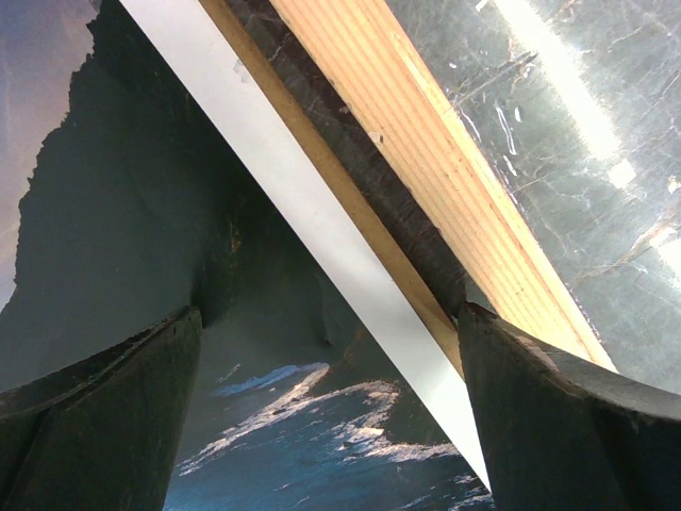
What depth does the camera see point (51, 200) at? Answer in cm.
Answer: 12.9 centimetres
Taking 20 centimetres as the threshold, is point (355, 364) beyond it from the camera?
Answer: Nope
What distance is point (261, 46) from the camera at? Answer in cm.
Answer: 11.2 centimetres
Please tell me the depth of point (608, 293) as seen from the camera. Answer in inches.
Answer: 5.7 inches
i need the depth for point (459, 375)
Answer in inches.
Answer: 6.1 inches
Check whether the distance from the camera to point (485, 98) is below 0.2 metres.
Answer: Yep
